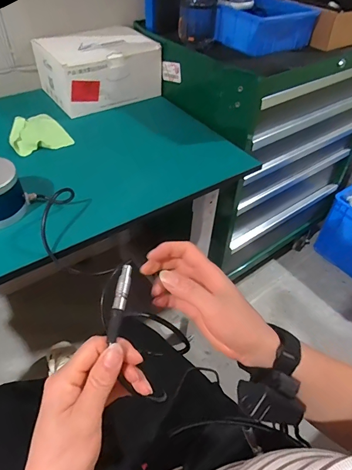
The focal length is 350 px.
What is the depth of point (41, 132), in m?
0.78
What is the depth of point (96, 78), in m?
0.85
